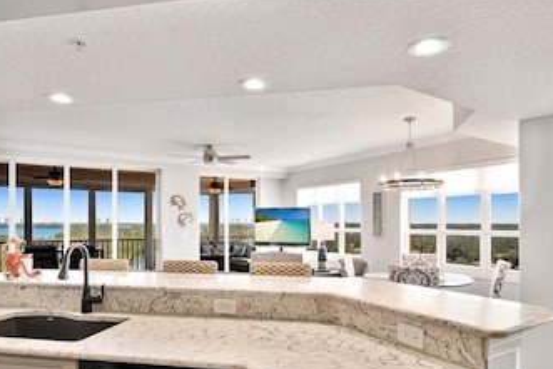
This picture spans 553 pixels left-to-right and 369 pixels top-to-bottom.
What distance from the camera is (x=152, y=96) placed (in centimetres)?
282

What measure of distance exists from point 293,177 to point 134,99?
21.0 ft

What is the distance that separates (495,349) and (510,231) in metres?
4.42

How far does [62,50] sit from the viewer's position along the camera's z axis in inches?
83.1

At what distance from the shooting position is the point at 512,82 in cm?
263

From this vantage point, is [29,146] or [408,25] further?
[29,146]

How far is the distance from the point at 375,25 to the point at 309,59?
0.44 meters

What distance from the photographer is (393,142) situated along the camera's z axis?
20.5 ft

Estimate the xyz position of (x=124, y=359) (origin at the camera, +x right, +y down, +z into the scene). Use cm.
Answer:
(-60, 70, 162)

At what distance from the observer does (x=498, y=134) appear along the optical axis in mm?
4126

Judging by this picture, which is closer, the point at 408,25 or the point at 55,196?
the point at 408,25

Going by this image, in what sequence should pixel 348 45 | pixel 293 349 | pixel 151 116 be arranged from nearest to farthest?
1. pixel 293 349
2. pixel 348 45
3. pixel 151 116

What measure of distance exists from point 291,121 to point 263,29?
119 inches

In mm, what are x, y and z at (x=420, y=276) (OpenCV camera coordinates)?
(1578, 1021, 4591)

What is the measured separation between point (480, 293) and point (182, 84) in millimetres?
4814

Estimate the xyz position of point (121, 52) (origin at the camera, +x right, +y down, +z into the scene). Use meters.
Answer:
(-0.76, -0.64, 2.12)

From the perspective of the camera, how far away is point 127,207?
7.32 meters

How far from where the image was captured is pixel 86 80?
2.53 meters

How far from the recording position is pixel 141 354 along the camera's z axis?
164 cm

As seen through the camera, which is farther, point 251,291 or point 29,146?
point 29,146

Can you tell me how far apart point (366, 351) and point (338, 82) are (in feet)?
5.07

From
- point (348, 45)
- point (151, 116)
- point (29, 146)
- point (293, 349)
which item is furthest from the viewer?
point (29, 146)

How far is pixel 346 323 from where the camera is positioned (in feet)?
6.69
